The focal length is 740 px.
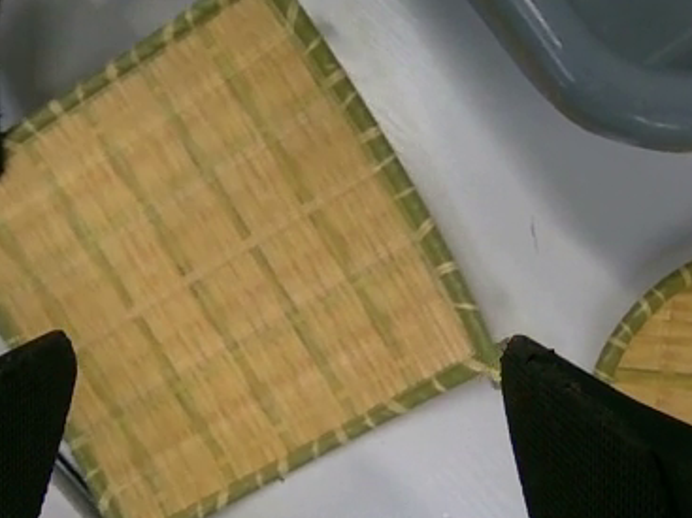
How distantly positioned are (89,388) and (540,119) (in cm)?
25.7

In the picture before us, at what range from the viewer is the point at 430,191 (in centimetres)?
35.4

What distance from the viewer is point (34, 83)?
1.246 ft

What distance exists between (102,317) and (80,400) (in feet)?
0.145

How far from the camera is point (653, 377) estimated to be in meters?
0.327

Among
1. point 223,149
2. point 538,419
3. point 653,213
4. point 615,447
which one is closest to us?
point 615,447

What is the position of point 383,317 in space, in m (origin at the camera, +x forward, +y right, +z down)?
(0.354, 0.018, 0.028)

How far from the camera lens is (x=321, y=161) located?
0.357m

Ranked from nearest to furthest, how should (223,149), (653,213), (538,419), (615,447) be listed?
1. (615,447)
2. (538,419)
3. (653,213)
4. (223,149)

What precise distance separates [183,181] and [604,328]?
212 mm

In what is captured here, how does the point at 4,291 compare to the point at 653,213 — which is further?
the point at 4,291

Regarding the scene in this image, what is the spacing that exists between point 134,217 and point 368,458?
0.166 meters

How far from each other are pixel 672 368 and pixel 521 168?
0.110 meters

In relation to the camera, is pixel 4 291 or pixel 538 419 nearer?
pixel 538 419

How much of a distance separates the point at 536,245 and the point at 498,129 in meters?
0.057

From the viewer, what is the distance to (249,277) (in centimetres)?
36.1

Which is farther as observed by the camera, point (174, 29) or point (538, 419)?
point (174, 29)

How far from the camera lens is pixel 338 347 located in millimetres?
357

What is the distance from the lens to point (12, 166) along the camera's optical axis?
37.3 cm

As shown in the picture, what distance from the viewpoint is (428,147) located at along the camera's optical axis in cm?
35.4

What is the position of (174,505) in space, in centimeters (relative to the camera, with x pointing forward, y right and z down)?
(36.5, -8.6, 12.3)

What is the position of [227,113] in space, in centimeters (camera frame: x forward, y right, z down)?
(36.3, -5.9, -7.2)

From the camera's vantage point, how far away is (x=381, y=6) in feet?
1.173
